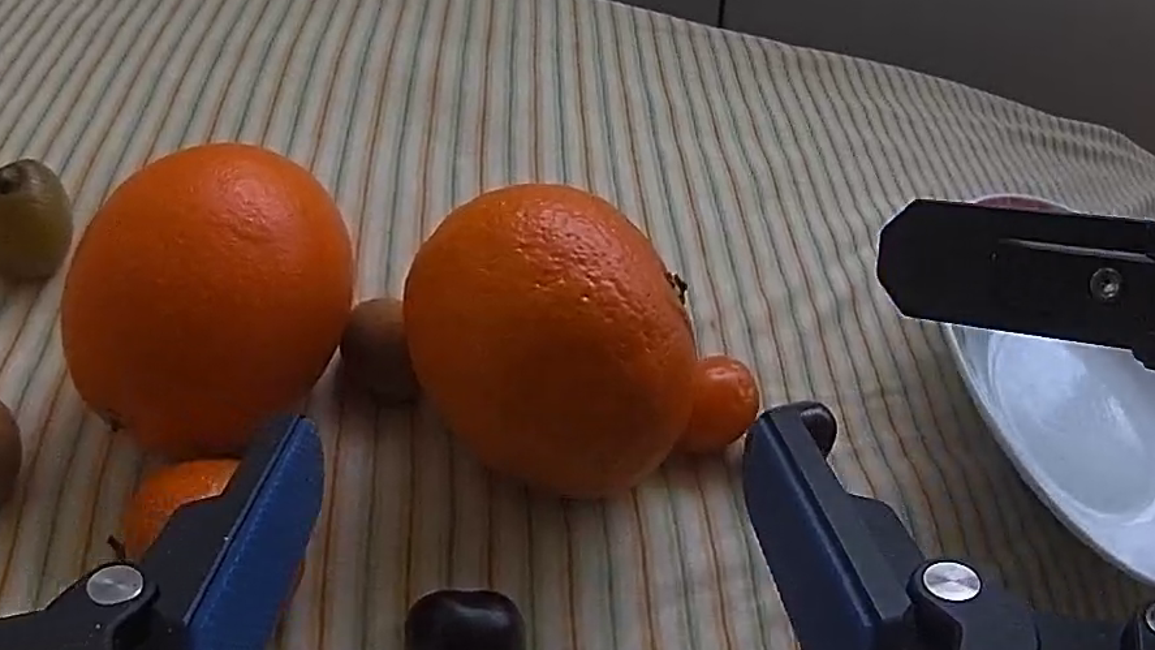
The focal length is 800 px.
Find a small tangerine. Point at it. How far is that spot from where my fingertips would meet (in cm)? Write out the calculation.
Where the fingertips would meet: at (535, 427), depth ≈ 13.1 cm
Small tangerine: at (716, 399), depth ≈ 20.7 cm
Forward = object depth - fingertip depth = 20.7 - 13.1 = 7.6 cm
Right of the fingertips ≈ 4.8 cm
Down from the fingertips ≈ 1.4 cm
Distance = sqrt(forward^2 + right^2 + down^2) = sqrt(7.6^2 + 4.8^2 + 1.4^2) = 9.1 cm
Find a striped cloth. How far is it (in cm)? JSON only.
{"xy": [681, 132], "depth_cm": 32.2}
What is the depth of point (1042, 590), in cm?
19.6
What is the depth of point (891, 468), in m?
0.22
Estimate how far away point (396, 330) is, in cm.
20.1
